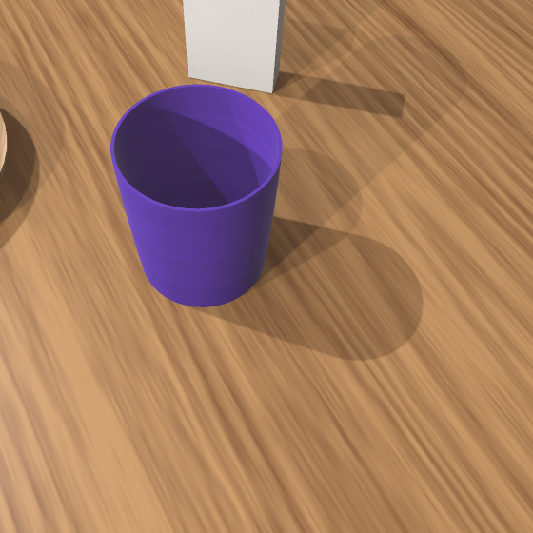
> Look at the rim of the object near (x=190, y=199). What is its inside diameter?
60mm
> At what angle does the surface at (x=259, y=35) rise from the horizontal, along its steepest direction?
90 degrees
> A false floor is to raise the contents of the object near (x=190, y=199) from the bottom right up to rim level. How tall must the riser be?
68mm
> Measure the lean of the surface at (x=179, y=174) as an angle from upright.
2 degrees
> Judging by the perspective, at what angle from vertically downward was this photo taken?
32 degrees
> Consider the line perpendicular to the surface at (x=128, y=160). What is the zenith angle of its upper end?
89 degrees
